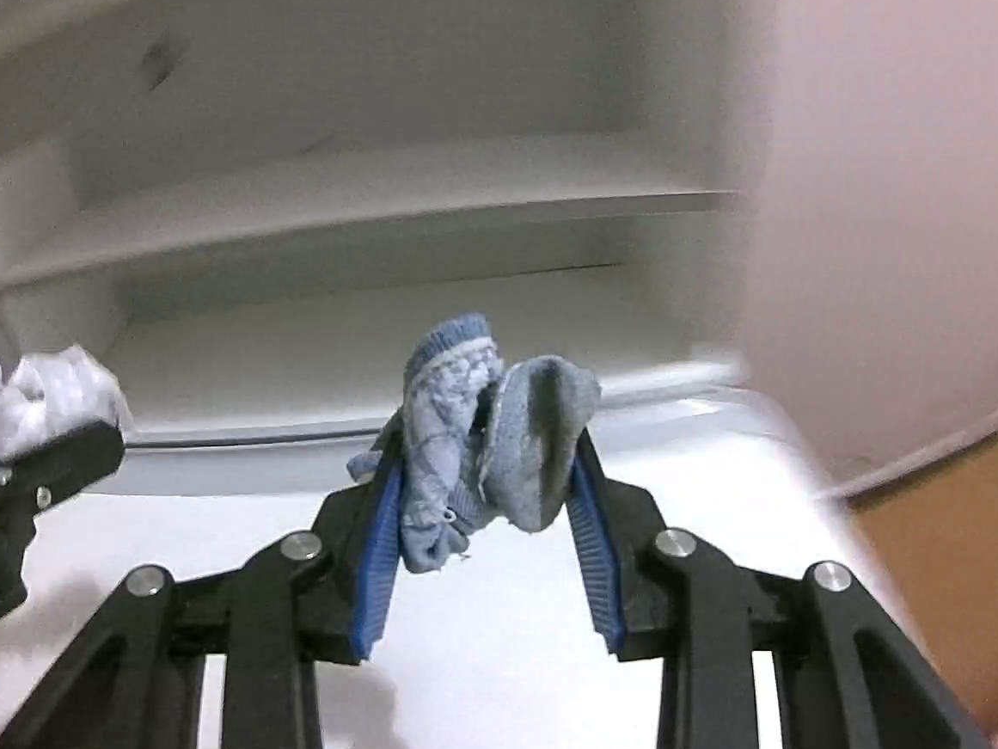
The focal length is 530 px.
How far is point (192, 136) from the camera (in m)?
0.363
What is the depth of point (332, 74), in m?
0.363
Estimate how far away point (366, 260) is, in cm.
44.9
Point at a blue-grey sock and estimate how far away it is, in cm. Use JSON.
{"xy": [545, 401], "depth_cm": 10.8}
